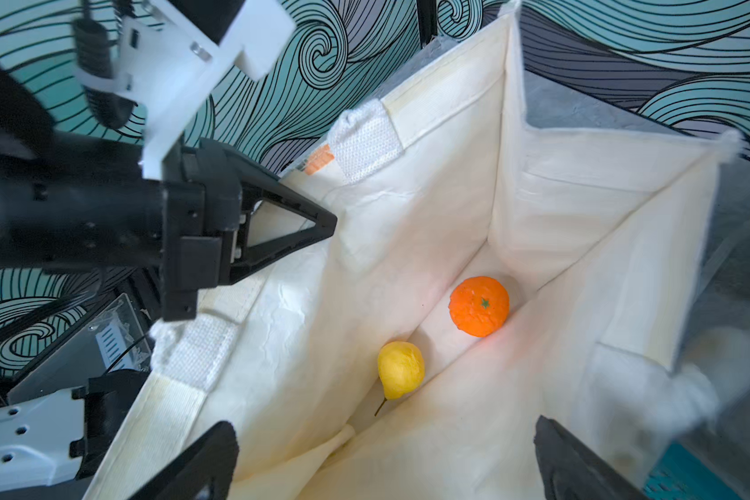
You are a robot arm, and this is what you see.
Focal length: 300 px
The rounded orange toy fruit located at (479, 305) needs to end up where the dull yellow fruit located at (399, 359) is; how far left/right, up/down and forward/back should it go by the camera's axes?
Answer: left 4 in, then down 2 in, then back 0 in
Looking at this image, is the dull yellow fruit located at (399, 359) narrow enough for a gripper whose fingers open to 1.3 in? (Y/N)
Answer: N
Can you confirm whether the rounded orange toy fruit located at (479, 305) is wider than 1.3 in? (Y/N)
Answer: Y
